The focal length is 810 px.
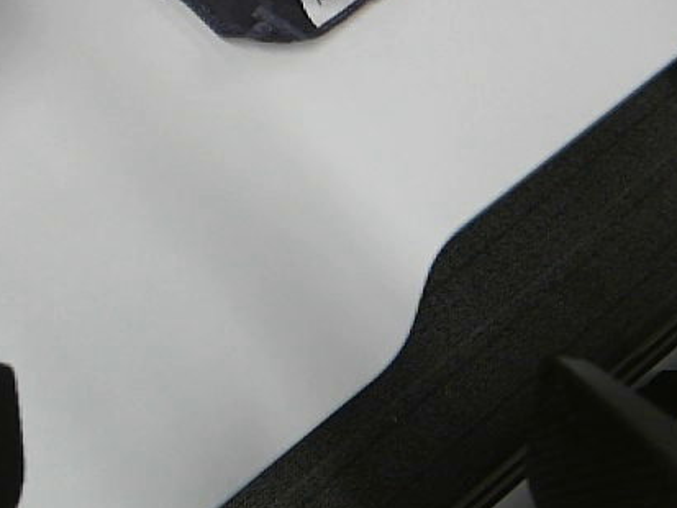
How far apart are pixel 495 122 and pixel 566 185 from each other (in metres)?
0.81

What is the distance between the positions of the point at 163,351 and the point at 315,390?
0.203 feet

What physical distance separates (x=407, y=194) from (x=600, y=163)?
0.86 m

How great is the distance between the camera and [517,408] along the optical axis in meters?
1.05

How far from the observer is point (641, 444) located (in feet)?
0.32

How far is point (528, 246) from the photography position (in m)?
1.10

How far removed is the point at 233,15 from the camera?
349 mm

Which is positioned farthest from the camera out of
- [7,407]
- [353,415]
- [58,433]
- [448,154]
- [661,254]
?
[661,254]

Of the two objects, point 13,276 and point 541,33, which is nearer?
point 13,276

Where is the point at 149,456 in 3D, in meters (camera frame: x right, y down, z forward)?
(-0.072, 0.077, 0.310)

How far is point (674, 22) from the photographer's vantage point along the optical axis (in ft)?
1.18

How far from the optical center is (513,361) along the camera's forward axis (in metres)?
1.06

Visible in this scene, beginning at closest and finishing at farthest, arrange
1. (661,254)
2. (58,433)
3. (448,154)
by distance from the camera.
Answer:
(58,433) < (448,154) < (661,254)

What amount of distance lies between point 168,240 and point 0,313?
7.3 cm

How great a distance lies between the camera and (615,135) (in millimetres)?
1141

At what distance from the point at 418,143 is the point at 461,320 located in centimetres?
74.5

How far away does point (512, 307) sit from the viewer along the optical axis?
3.535 feet

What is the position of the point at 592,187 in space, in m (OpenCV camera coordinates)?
(0.341, -0.091, 1.124)

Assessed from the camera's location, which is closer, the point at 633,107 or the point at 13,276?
the point at 13,276

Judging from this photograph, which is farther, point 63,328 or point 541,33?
point 541,33

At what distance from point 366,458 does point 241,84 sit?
747mm

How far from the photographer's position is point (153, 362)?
0.32m

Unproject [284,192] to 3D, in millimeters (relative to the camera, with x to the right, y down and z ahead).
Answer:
(-23, -26, 335)
